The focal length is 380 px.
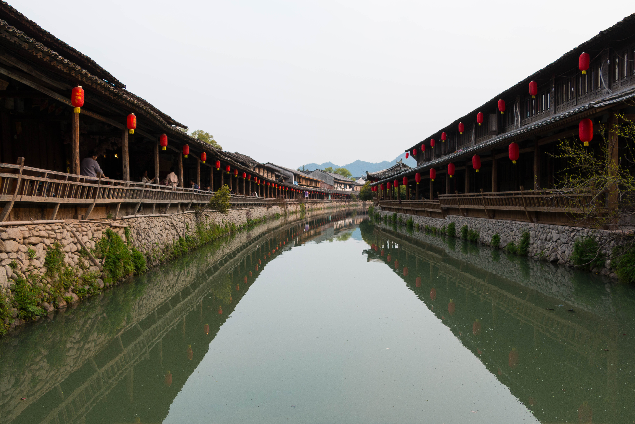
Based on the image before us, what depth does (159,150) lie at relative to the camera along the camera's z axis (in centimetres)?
1823

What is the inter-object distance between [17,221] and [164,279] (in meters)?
4.93

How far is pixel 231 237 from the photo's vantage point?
22.4 m

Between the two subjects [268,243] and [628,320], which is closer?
[628,320]

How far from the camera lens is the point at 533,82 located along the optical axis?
17516mm

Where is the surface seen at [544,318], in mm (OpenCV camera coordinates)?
(4565, 2132, 7555)

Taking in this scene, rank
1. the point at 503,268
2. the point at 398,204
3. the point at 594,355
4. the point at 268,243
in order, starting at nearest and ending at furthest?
the point at 594,355 < the point at 503,268 < the point at 268,243 < the point at 398,204

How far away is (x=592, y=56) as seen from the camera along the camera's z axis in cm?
1455

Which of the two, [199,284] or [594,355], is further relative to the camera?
[199,284]

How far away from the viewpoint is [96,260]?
8.94m

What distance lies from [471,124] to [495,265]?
17.0 meters

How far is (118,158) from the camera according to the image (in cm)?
1711

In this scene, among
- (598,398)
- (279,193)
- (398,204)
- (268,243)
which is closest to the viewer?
(598,398)

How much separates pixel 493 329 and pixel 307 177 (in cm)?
6868

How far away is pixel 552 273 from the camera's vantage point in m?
10.8

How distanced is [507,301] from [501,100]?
51.1 feet

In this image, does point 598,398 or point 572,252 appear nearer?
point 598,398

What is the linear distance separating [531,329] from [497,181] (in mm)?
13476

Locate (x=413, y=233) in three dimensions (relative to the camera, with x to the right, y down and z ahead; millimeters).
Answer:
(6420, 1411, 25016)

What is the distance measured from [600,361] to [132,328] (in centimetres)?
807

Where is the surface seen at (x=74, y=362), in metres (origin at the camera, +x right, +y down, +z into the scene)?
(-3.82, 2.37, 5.90)

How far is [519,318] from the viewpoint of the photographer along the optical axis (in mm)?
7660

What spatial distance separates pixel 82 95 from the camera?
8422 mm
